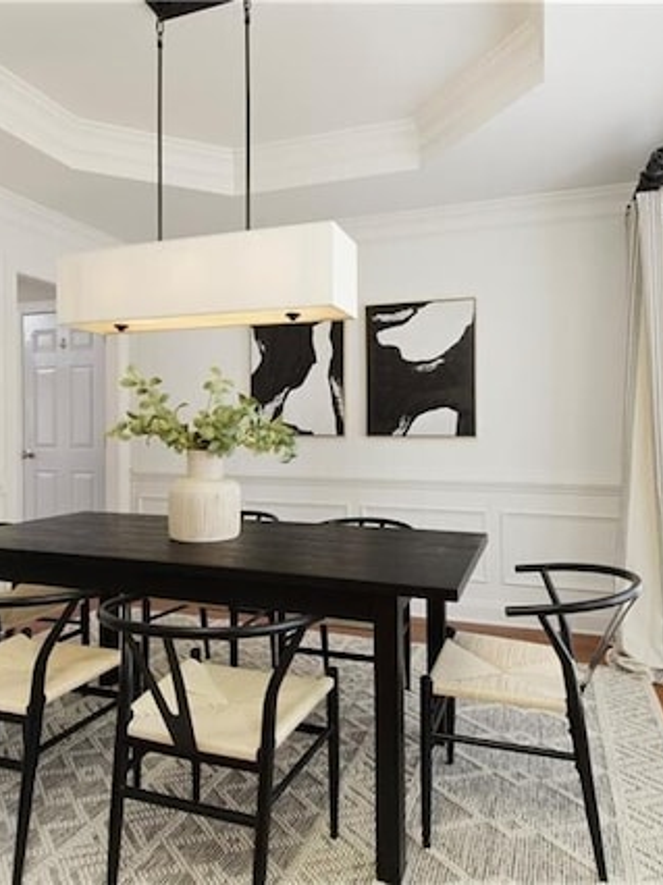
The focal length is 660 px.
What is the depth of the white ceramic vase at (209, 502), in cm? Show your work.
Edge pixels: (204, 451), (204, 543)
Physical span ~ 34.0 cm
Span in the image = 543 - 451 = 92 px
Distance = focal length * physical span / span in the image = 660 * 34.0 / 92 = 243.9 cm
